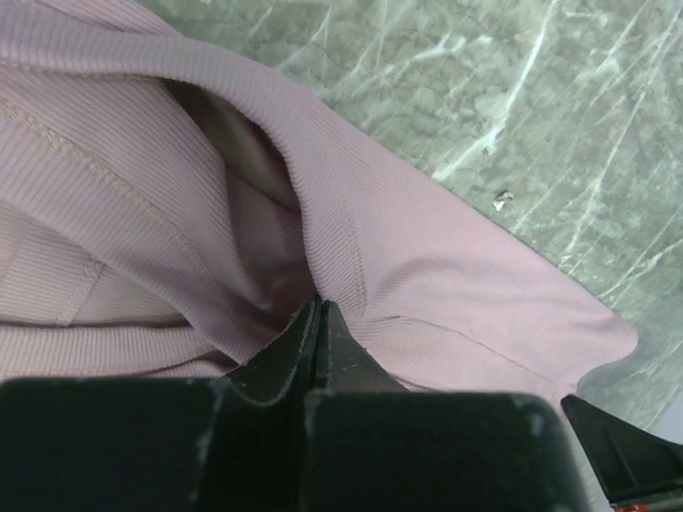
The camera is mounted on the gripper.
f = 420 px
Estimate how far the spot at <492, 185> lies from the spot at <78, 80> in the physical scene. Answer in inches. Answer in a sentence. A straight line from the spot at <78, 80> to the spot at <492, 185> would be 7.5 inches long.
Identify the one closer to the camera: the spot at <492, 185> or the spot at <41, 77>. Answer in a sentence. Between the spot at <492, 185> and the spot at <41, 77>, the one closer to the camera is the spot at <41, 77>.
Quick one: depth of the spot at <672, 358>? Answer in inches. Answer in a sentence. From the lens, the spot at <672, 358> is about 20.5 inches away.
Please determine whether the spot at <657, 346> is closer to the camera than the spot at <151, 224>. Yes or no? No.
What's the distance to the spot at <78, 80> from the camera position? Answer in inches. Answer in a sentence. The distance from the camera to the spot at <78, 80> is 4.3 inches.
How far from the camera would you say the spot at <109, 463> is? Answer in inches. Answer in a sentence. The depth of the spot at <109, 463> is 1.2 inches.
For the log: distance between the spot at <672, 358> and the spot at <657, 346>? Answer in inches. Answer in a sentence. A straight line from the spot at <672, 358> to the spot at <657, 346> would be 3.2 inches long.
